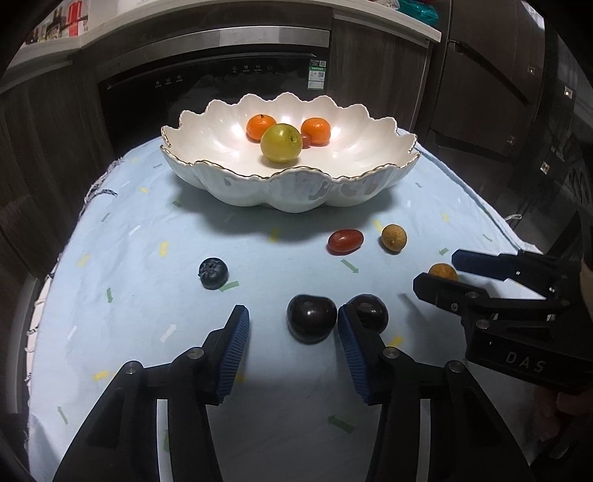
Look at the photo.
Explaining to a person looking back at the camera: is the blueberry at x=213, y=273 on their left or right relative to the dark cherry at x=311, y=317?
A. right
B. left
A. right
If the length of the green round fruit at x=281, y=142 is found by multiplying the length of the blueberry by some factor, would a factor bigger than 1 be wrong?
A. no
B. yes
A. no
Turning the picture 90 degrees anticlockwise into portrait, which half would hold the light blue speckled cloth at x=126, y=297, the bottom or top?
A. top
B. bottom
B. bottom
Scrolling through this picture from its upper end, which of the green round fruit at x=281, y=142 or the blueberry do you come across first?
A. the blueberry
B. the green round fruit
B. the green round fruit
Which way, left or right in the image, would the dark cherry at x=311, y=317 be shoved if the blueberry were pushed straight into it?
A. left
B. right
B. right
